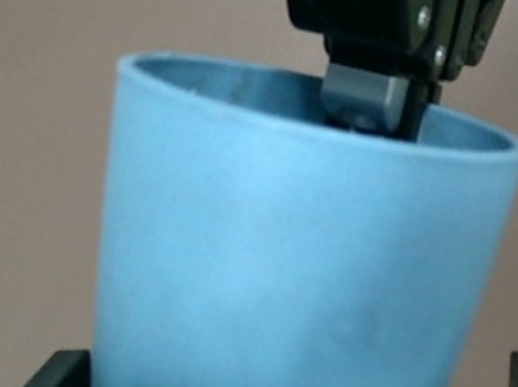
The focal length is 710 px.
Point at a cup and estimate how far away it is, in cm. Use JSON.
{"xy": [293, 275], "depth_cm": 12.4}
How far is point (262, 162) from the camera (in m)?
0.118
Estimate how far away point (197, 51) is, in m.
0.621
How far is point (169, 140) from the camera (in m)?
0.123
